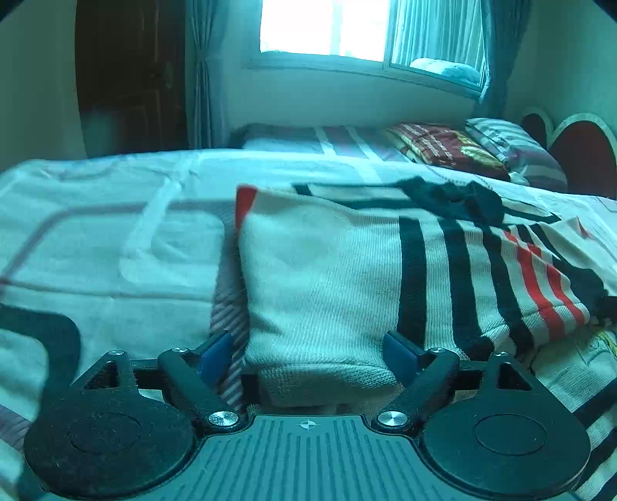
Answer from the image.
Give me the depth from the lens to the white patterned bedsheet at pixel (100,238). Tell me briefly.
I'd say 8.2 inches.
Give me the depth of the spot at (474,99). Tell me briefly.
I'd say 60.3 inches.
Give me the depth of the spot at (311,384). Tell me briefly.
I'd say 4.7 inches.
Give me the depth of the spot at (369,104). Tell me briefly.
I'd say 60.3 inches.
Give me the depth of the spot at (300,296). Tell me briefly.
I'd say 6.1 inches.
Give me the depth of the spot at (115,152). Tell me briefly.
I'd say 55.6 inches.
